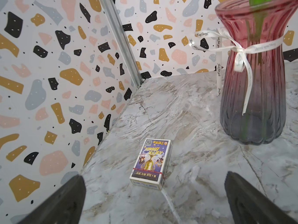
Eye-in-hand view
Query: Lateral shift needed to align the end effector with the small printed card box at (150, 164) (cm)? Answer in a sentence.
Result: For the fingers to line up with the small printed card box at (150, 164), the hand should shift 1.0 centimetres left.
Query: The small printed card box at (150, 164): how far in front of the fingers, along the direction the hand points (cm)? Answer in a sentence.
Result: The gripper's remaining advance to be level with the small printed card box at (150, 164) is 13.5 centimetres.
